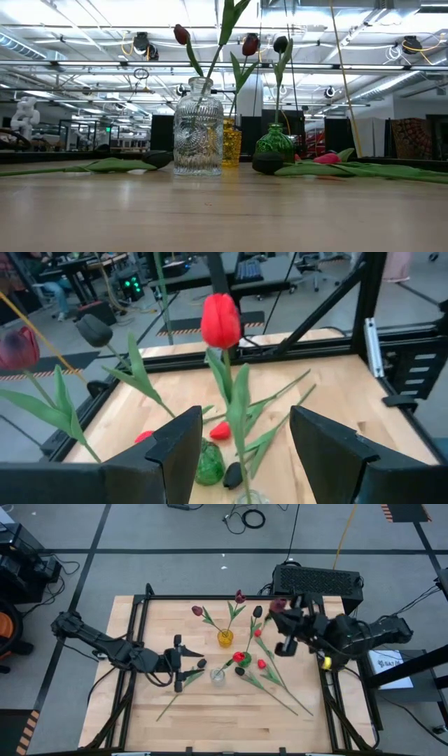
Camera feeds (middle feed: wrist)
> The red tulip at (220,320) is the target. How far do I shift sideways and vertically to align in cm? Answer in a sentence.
Move 1 centimetre left and 4 centimetres up.
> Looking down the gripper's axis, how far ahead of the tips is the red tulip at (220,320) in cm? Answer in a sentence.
It's 10 centimetres.
